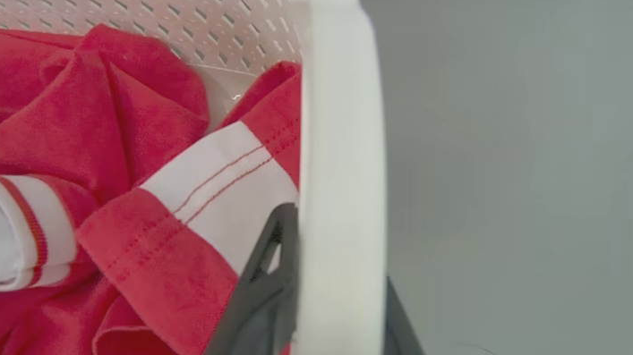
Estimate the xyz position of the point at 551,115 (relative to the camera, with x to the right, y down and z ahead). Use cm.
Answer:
(11.7, -3.1, 22.1)

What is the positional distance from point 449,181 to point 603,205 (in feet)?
0.243

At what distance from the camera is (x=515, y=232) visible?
0.216 m

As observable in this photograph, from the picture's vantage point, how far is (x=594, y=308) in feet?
0.685

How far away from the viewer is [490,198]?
0.218 metres

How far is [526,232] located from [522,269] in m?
0.018

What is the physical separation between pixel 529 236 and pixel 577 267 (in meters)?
0.026

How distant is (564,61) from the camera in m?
0.224

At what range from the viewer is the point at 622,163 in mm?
214

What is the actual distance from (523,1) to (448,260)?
13.9 centimetres

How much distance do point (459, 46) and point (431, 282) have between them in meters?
0.119

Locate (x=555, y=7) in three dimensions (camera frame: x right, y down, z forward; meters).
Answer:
(0.123, -0.088, 0.228)

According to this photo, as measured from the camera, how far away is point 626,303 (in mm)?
207

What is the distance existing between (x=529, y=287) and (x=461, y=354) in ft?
0.150

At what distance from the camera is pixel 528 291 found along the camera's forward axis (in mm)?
213

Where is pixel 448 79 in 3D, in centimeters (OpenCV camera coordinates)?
(6.6, -5.0, 22.3)

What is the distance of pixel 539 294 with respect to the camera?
0.696ft

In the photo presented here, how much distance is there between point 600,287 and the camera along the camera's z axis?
0.210 meters
